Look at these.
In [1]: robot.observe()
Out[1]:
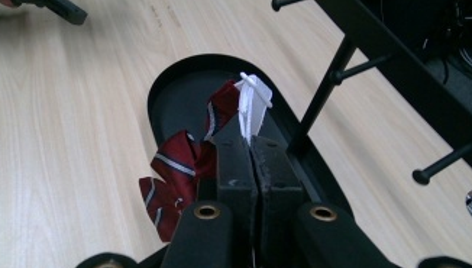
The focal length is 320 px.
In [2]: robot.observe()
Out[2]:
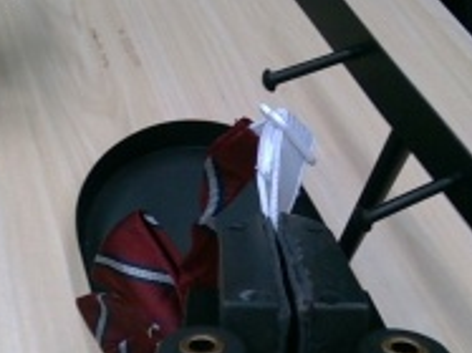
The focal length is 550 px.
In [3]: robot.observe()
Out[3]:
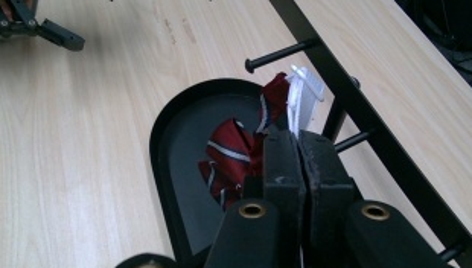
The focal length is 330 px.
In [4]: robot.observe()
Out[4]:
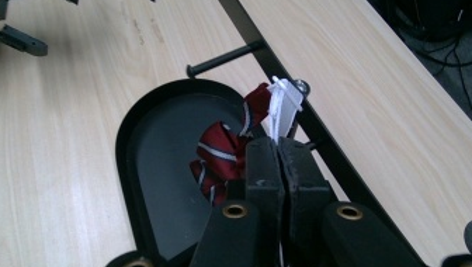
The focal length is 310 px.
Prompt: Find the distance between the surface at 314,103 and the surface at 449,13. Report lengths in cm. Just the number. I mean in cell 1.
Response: 139.7

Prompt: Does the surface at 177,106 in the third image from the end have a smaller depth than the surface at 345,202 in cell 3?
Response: No

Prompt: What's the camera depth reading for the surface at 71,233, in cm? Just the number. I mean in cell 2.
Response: 37.4

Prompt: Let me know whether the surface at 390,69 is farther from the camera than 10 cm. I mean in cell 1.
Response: Yes

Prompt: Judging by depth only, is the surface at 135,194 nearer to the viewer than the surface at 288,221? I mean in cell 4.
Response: No

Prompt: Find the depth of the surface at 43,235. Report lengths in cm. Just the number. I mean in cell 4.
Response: 30.6

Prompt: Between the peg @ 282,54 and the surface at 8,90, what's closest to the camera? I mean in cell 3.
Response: peg @ 282,54

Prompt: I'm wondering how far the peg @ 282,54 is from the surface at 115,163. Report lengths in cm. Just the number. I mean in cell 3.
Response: 24.9

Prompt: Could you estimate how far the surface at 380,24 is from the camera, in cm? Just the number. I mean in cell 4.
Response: 43.9

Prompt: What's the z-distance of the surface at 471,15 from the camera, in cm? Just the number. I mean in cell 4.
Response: 123.4

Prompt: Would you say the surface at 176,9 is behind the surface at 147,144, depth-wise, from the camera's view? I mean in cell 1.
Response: Yes

